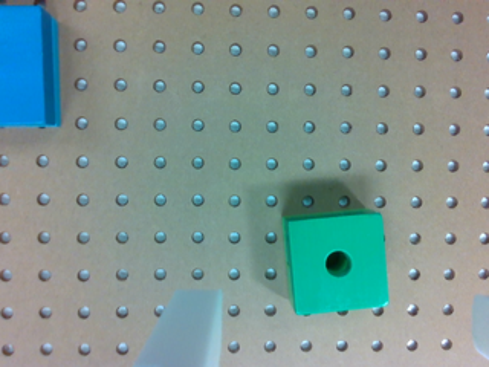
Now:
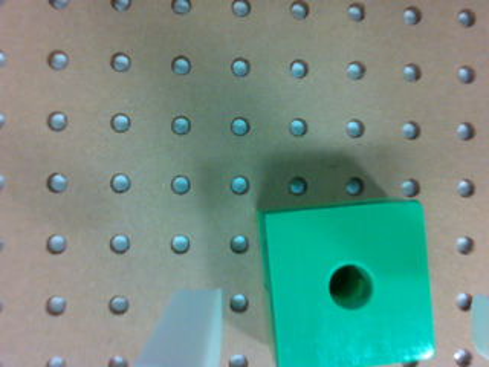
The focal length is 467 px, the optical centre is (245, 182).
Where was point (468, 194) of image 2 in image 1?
[417, 206]
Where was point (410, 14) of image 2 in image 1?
[382, 89]
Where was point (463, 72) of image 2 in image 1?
[417, 127]
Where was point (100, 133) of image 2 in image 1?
[185, 169]
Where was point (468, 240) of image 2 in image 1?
[417, 235]
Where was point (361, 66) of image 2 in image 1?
[349, 124]
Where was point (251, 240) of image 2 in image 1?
[278, 235]
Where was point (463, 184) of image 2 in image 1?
[415, 199]
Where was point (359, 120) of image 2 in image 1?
[348, 159]
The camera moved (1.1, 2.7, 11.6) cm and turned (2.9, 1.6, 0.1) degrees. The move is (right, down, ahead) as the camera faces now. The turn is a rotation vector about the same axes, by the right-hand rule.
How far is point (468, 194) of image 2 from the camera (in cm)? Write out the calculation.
Same point in image 1: (417, 206)
Lens distortion: small
Without the rotation = (417, 206) rotated by (-2.9, -1.6, -0.1) degrees = (403, 229)
Shift in x = 403 - 468 = -65 px
Pixels from centre = 403 - 245 = 158 px
Depth = (focal length × move right - pixels from centre × move ahead) / shift = (467 × 1.1 - 158 × 11.6) / (-65) = (513.7 - 1832.8) / (-65) = -1319.1 / (-65) = 20.3 cm
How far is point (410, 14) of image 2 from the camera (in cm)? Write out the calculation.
Same point in image 1: (382, 89)
Lens distortion: small
Without the rotation = (382, 89) rotated by (-2.9, -1.6, -0.1) degrees = (367, 114)
Shift in y = 114 - 14 = 100 px
Pixels from centre = 114 - 182 = -68 px
Depth = (focal length × move down - pixels from centre × move ahead) / shift = (467 × 2.7 - (-68) × 11.6) / 100 = (1260.9 - (-788.8)) / 100 = 2049.7 / 100 = 20.5 cm
